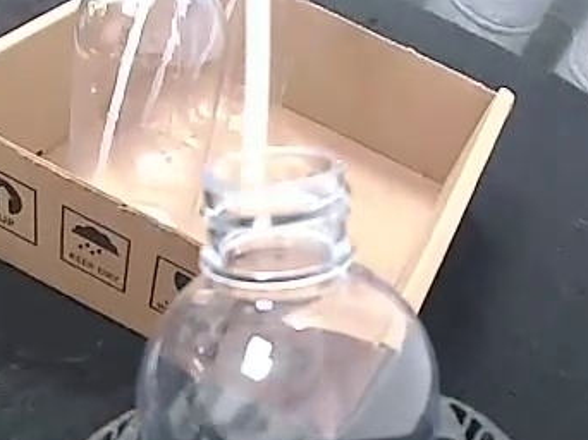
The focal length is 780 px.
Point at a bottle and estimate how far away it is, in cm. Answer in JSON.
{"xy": [150, 21], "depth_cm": 20.0}
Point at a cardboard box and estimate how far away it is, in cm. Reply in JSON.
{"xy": [410, 124], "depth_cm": 31.9}
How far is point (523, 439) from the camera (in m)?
0.25
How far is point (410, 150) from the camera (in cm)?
32.6
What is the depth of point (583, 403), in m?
0.27
